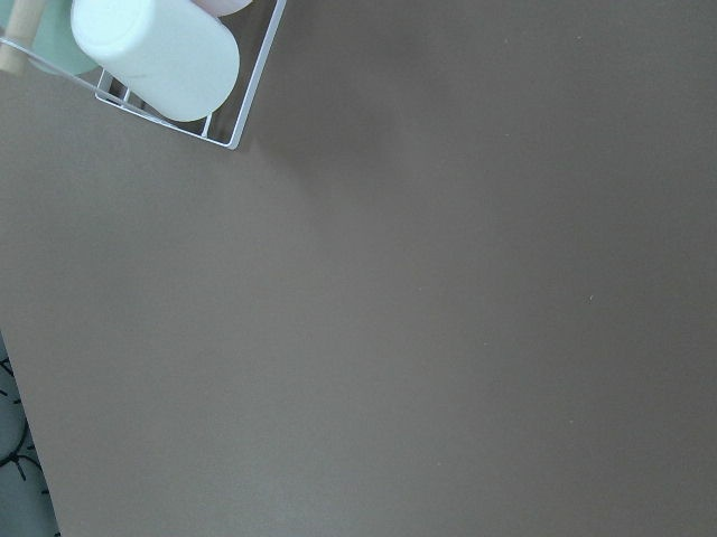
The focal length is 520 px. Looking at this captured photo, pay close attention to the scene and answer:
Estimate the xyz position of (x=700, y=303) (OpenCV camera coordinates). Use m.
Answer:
(0.264, 0.025, 0.401)

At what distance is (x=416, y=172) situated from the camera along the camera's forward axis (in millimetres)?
428

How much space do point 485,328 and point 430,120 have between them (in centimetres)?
17.6

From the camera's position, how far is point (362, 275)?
0.437 meters

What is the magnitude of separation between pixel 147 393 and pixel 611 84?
468 mm

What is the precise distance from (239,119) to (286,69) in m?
0.058

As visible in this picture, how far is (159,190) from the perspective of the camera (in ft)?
1.509

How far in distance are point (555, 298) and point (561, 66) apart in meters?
0.183

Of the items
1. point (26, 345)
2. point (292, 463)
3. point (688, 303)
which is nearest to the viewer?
point (688, 303)

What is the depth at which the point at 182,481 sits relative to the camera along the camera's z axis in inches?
18.40

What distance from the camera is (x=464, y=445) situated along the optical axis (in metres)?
0.431

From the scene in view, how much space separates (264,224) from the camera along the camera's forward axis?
0.447 meters

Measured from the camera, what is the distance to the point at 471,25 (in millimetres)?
417

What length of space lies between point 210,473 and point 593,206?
1.298 feet

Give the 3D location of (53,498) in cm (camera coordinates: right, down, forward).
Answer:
(-28.7, 21.4, 48.7)

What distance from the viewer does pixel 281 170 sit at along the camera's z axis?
0.444 metres

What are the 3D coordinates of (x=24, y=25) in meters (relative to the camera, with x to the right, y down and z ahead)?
(-0.186, -0.137, 0.287)

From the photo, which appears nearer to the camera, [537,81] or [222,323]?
[537,81]

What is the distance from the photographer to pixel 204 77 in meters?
0.337

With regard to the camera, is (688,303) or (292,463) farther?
(292,463)

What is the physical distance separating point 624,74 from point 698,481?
324 mm

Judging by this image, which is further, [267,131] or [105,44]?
[267,131]

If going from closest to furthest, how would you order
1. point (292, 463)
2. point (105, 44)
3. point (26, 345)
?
point (105, 44)
point (292, 463)
point (26, 345)
